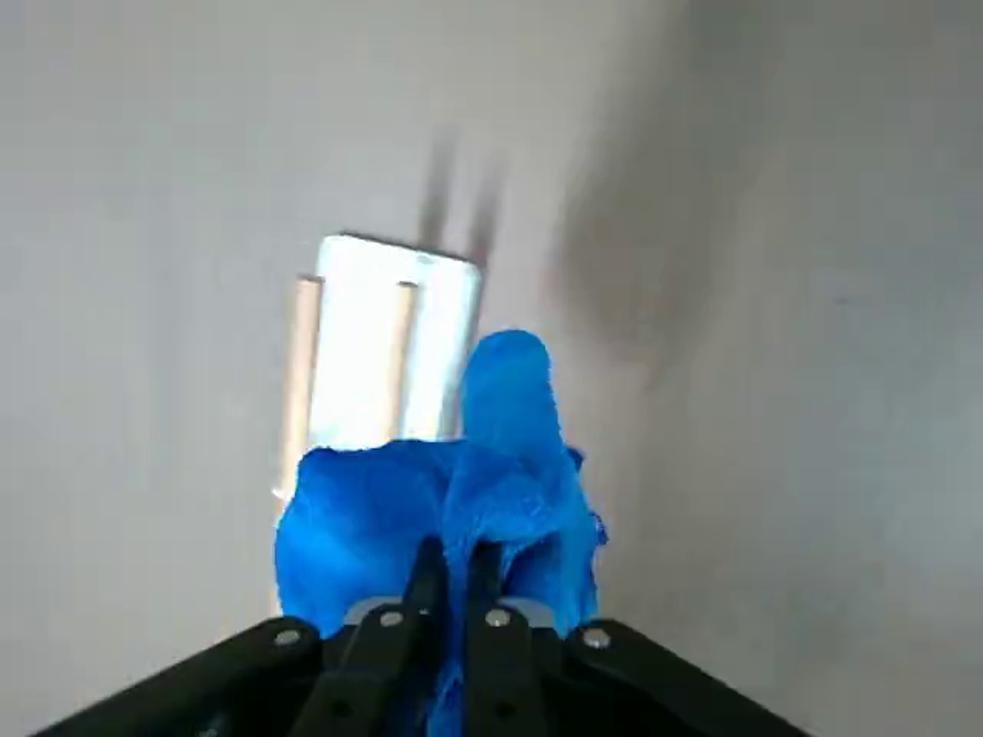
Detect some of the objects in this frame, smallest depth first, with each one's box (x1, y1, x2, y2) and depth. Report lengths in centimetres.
wooden stick: [278, 276, 323, 513]; 29.3 cm
wooden stick: [386, 283, 419, 441]; 31.8 cm

